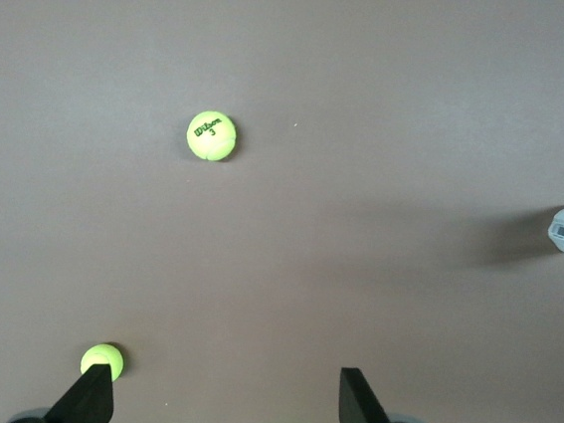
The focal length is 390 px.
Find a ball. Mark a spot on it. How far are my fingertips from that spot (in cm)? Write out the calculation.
Where the fingertips would meet: pixel (226, 389), depth ≈ 16.4 cm
Ball: pixel (211, 134), depth ≈ 53.1 cm
Forward = object depth - fingertip depth = 53.1 - 16.4 = 36.7 cm
Right of the fingertips ≈ -4.4 cm
Down from the fingertips ≈ -21.1 cm
Total distance = sqrt(forward^2 + right^2 + down^2) = sqrt(36.7^2 + (-4.4)^2 + (-21.1)^2) = 42.6 cm
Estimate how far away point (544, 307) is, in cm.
61.3
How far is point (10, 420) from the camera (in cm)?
72.8
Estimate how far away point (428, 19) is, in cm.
53.1
